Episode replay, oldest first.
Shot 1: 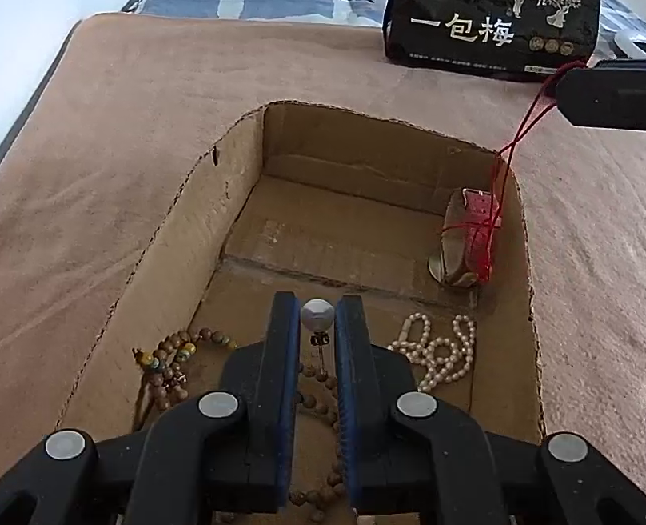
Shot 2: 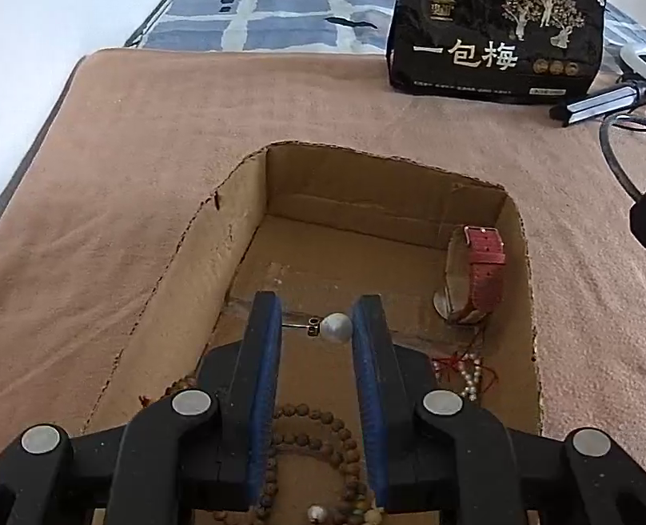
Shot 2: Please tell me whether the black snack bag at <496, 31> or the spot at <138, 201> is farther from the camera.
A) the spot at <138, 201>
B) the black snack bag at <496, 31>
B
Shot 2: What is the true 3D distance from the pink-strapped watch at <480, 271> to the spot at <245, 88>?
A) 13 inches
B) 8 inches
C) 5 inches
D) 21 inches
A
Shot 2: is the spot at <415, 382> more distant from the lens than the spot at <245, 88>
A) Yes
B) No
B
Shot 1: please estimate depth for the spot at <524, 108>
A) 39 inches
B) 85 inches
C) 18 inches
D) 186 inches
C
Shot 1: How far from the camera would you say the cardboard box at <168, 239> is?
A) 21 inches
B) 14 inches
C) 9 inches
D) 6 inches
C
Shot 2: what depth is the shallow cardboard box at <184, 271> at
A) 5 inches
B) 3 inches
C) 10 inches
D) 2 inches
C
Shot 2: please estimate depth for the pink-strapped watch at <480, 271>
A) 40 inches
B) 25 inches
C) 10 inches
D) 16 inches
C
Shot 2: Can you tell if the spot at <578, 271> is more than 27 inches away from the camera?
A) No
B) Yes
A
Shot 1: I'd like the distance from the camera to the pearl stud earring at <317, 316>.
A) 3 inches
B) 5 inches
B
